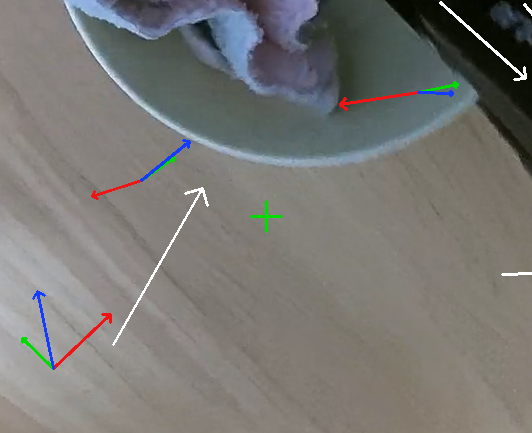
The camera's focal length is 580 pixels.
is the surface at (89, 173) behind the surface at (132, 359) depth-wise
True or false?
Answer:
false
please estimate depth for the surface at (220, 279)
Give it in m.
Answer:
Seen from the camera, the surface at (220, 279) lies at a depth of 0.276 meters.
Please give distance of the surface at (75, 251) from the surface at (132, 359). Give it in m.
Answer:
The direct distance between the surface at (75, 251) and the surface at (132, 359) works out to 0.070 meters.
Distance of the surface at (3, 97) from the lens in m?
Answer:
The distance between the lens and the surface at (3, 97) is 0.237 meters.
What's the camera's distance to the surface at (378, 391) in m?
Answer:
Judging by eye, the surface at (378, 391) is 0.310 meters from the camera.
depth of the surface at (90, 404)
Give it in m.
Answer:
The depth of the surface at (90, 404) is 0.323 meters.
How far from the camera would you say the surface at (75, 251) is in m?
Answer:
The camera is separated from the surface at (75, 251) by 0.272 meters.
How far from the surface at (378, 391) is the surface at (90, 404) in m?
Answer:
Straight-line distance, the surface at (90, 404) to the surface at (378, 391): 0.163 meters.
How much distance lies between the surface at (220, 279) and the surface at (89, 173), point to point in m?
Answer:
The Euclidean distance from the surface at (220, 279) to the surface at (89, 173) measures 0.077 meters.
